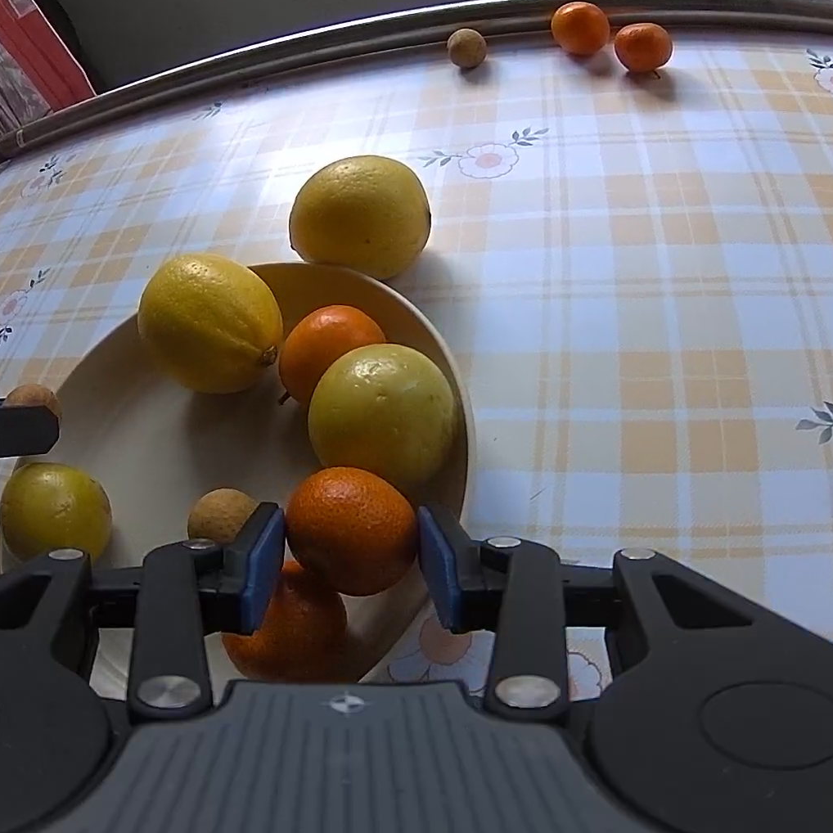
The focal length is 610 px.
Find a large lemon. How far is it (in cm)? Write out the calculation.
Location: (210, 323)
Edge pixels: (171, 376), (250, 269)
Span in the image = √((250 - 171)² + (376 - 269)²) = 133 px
Real span ≈ 5.2 cm
Depth = focal length · real span / span in the image = 610 · 5.2 / 133 = 23.8 cm
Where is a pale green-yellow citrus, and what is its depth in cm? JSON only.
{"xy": [381, 407], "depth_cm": 18.0}
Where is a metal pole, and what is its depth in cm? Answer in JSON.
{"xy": [268, 51], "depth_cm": 43.1}
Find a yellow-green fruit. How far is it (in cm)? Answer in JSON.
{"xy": [54, 511], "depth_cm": 20.3}
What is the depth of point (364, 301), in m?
0.236
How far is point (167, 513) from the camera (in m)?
0.233
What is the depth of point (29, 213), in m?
0.461
